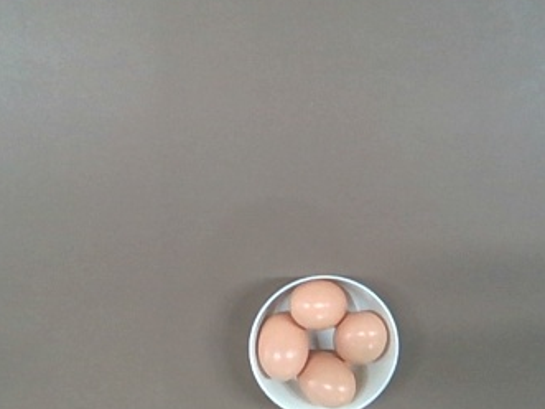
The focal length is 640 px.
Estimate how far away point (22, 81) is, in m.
0.525
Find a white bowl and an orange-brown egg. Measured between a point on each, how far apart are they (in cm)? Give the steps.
White bowl: at (372, 376), depth: about 51.9 cm
Orange-brown egg: at (282, 337), depth: about 50.5 cm
Difference in the image plane: about 8.3 cm
Depth difference = 51.9 - 50.5 = 1.4 cm
Total distance = sqrt(difference in the image plane^2 + depth difference^2) = sqrt(8.3^2 + 1.4^2) = 8.4 cm
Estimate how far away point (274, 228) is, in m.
0.539
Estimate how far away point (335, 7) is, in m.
0.515
